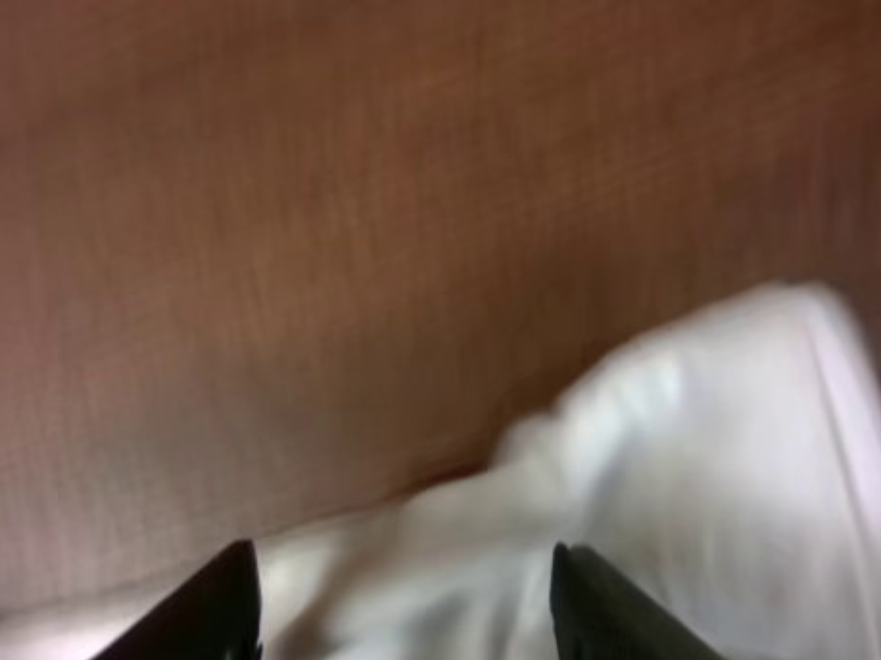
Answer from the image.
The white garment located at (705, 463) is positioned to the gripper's right.
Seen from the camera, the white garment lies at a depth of 4.2 in.
